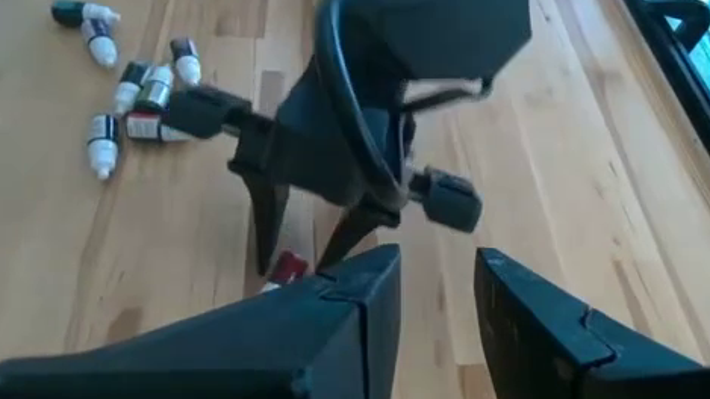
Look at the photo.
The camera depth at point 143,289 is 0.310 meters.
The distance from the camera to point 569,53 comes out to 0.475 meters.
Point 607,44 is at a depth of 0.491 meters.
From the viewpoint of this photo, point 439,256 is 0.342 meters away.
Going straight from point 607,44 to point 143,289 covers 0.485 meters.
Point 432,132 has a depth from the camera of 0.400 meters.
Point 445,2 has a depth from the camera of 0.182 meters.
Measured in 3D, the distance from point 644,368 to point 439,256 is 0.288 meters.
